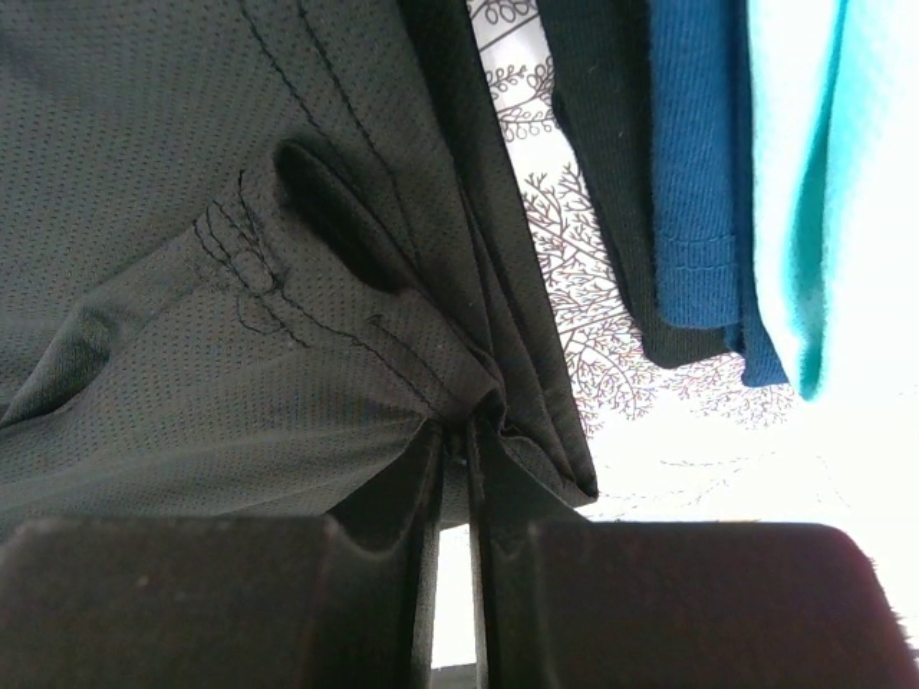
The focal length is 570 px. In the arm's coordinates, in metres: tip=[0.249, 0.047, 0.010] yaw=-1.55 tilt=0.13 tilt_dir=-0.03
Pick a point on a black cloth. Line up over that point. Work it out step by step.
Black cloth: pixel (598, 36)
Going straight down, the gripper lands at: (454, 423)
Offset right in the image ~ 0.020 m
Offset up in the image ~ 0.096 m
Image right, in the arm's axes = (cos(yaw), sin(yaw)) = (cos(-1.55), sin(-1.55)) = (0.021, -1.000)
Image up, in the arm's axes = (-sin(yaw), cos(yaw)) = (1.000, 0.021)
Move = offset right * image right + offset up * image up = 0.020 * (0.021, -1.000) + 0.096 * (1.000, 0.021) = (0.096, -0.018) m
New position = tip + move = (0.249, 0.047) + (0.096, -0.018) = (0.345, 0.029) m
Distance to move = sqrt(0.096**2 + (-0.018)**2) = 0.098 m
Already lined up (within 0.02 m)? 0.098 >= 0.02, so no
